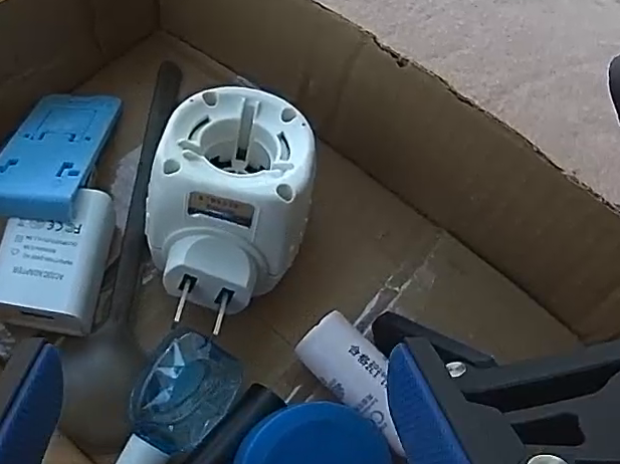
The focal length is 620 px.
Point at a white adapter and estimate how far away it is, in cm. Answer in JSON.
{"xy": [250, 210], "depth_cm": 18.3}
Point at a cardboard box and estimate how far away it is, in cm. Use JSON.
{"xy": [440, 219], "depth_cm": 23.4}
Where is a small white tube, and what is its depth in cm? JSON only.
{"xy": [335, 351], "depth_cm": 18.7}
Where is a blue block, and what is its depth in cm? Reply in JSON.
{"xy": [38, 174], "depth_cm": 20.7}
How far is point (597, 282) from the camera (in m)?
0.193
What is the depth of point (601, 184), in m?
0.254
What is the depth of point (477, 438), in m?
0.082
